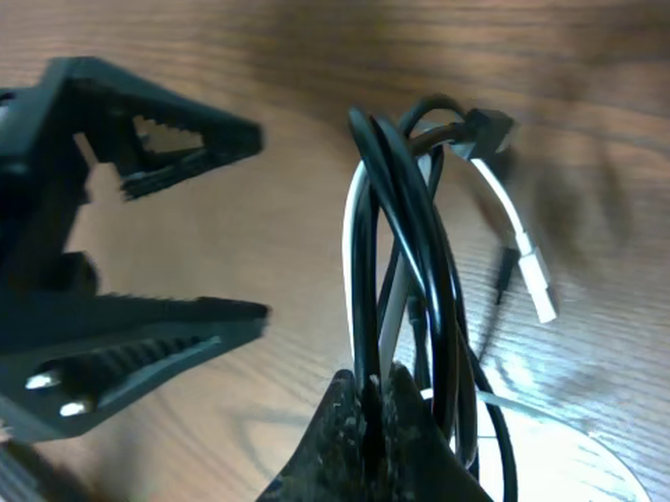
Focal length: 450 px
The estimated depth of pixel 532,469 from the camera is 228 mm.
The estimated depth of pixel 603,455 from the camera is 209 mm.
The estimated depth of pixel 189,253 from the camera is 376 mm.
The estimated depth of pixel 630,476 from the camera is 203 mm.
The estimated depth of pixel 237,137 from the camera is 200 mm.
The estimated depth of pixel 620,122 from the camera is 202 mm.
